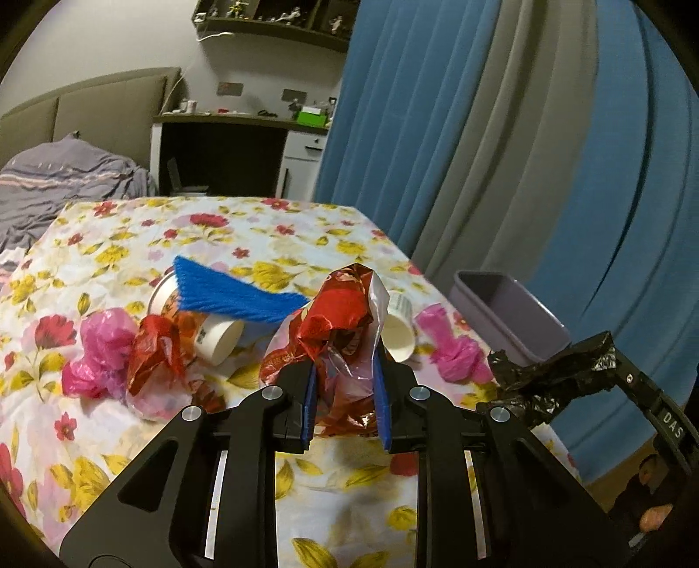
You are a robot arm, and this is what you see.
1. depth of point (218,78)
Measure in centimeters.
Approximately 120 centimeters
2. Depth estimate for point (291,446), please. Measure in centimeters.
Approximately 6 centimeters
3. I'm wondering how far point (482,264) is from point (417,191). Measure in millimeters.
Approximately 262 millimeters
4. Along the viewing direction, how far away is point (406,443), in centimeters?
Approximately 6 centimeters
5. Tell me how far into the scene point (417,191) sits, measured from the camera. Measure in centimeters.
Approximately 67 centimeters
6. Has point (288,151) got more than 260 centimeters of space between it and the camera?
No
